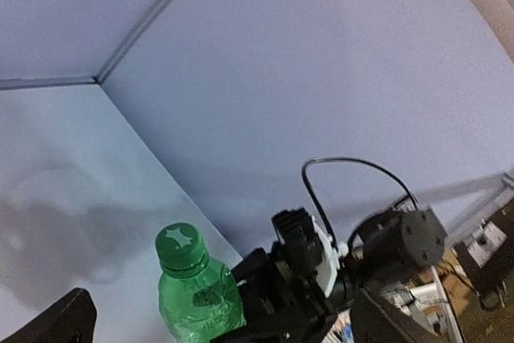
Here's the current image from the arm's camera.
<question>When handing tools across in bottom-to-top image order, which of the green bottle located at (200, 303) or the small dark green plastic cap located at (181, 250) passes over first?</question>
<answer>the green bottle</answer>
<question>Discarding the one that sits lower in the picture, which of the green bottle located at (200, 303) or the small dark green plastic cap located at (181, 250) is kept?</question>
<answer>the small dark green plastic cap</answer>
